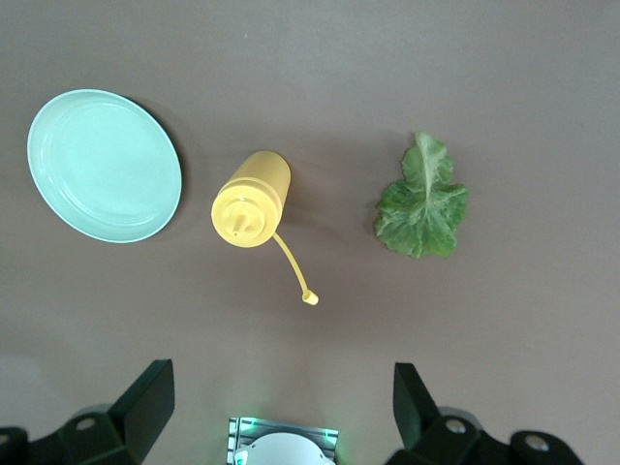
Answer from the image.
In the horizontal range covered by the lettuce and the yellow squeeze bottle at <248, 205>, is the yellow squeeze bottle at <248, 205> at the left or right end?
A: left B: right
A
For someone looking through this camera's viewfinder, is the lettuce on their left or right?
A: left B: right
B
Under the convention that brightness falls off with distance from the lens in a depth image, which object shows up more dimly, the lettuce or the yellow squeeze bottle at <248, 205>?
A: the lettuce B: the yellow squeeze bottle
A
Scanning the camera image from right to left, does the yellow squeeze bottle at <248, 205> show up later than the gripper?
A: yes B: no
A
